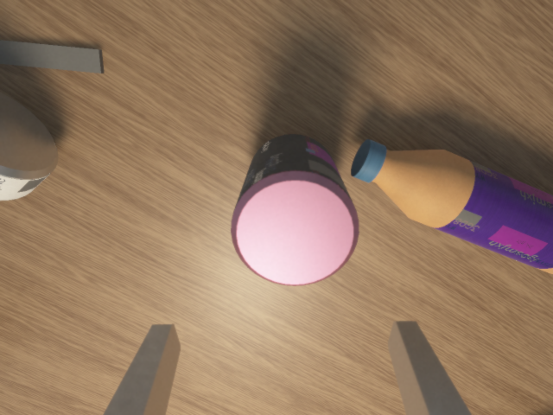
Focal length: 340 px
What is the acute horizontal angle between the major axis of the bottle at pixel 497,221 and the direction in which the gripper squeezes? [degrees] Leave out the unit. 23
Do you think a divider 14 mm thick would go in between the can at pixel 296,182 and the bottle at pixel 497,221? no
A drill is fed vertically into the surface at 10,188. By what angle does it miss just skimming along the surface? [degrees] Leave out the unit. 28
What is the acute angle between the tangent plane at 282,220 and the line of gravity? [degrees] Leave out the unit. 90
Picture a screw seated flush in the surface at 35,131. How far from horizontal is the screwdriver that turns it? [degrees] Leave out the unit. 0
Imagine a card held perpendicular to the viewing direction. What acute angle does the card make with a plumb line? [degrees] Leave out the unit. 67
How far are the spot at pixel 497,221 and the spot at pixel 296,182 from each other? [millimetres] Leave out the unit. 161
